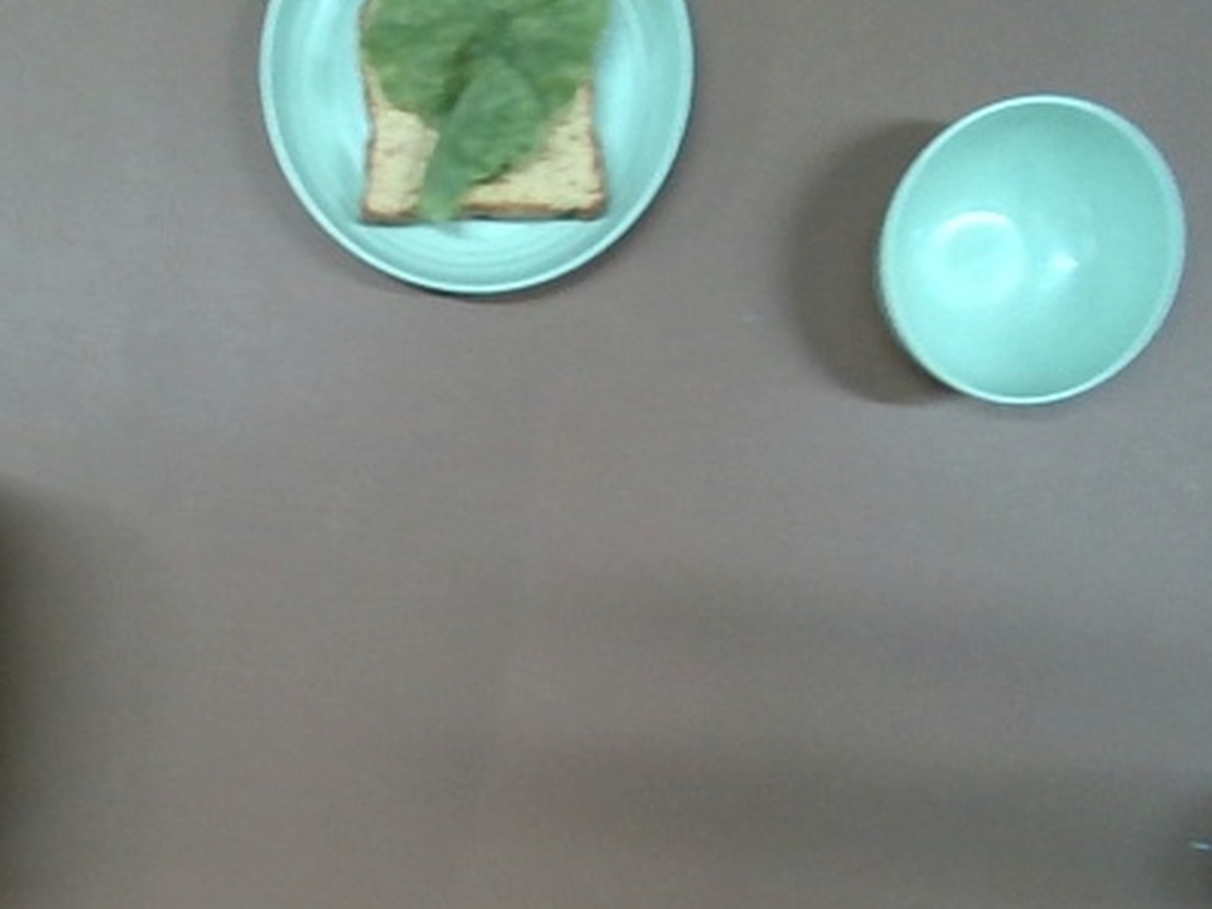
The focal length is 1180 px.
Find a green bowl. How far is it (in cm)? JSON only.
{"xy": [1034, 231], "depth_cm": 56.4}
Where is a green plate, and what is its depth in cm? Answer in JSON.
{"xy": [313, 92], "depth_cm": 55.7}
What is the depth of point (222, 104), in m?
0.568
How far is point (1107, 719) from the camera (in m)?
0.616
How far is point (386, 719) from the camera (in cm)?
61.7
